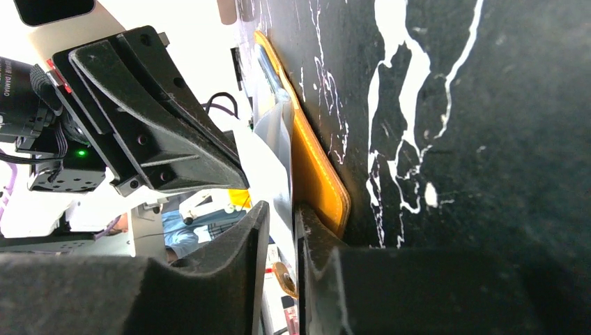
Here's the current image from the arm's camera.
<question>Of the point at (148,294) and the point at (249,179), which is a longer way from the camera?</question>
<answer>The point at (249,179).</answer>
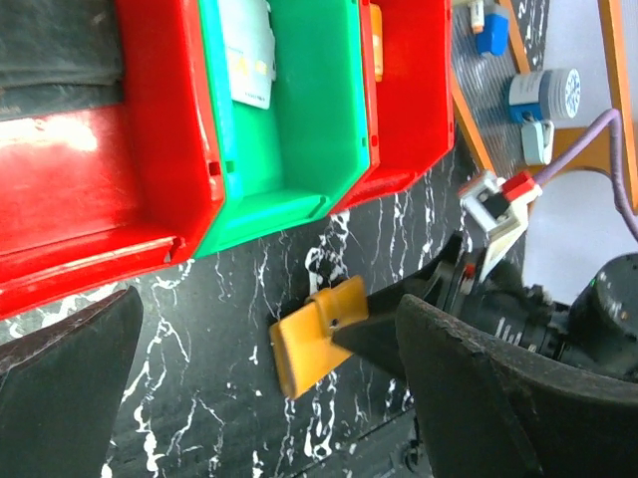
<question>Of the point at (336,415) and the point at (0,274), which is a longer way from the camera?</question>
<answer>The point at (336,415).</answer>
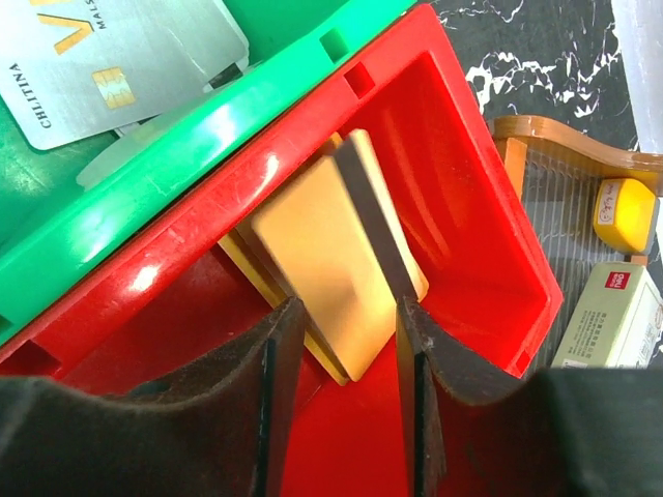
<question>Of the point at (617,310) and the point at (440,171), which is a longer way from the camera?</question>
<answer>The point at (617,310).</answer>
